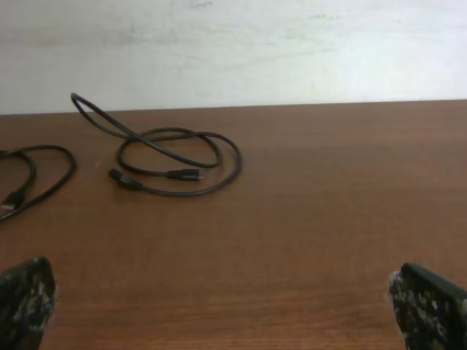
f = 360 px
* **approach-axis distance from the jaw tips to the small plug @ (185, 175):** 0.314 metres.
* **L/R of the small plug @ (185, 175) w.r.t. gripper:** Left.
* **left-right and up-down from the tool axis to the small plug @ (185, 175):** Left 0.057 metres; down 0.147 metres.
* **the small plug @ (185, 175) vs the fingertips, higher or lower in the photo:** Higher.
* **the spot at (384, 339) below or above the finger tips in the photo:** Below.
